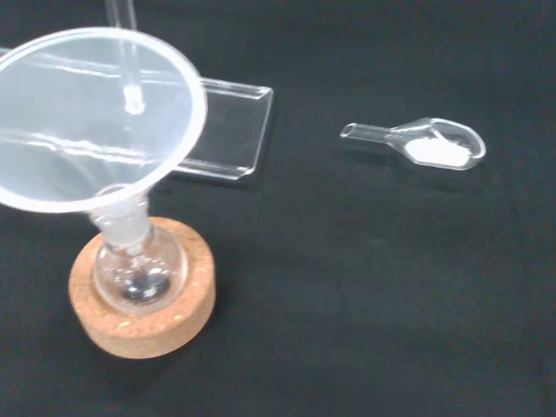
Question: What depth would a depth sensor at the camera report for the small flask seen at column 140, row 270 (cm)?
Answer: 28.4 centimeters

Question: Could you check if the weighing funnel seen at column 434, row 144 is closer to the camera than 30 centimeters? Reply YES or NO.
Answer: NO

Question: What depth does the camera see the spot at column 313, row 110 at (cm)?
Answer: 44.1 centimeters

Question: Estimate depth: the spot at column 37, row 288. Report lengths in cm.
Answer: 32.9 centimeters

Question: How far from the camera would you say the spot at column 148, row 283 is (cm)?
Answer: 28.7 centimeters

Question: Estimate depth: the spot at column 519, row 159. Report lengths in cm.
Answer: 41.8 centimeters

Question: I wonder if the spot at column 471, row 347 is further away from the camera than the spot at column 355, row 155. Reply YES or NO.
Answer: NO

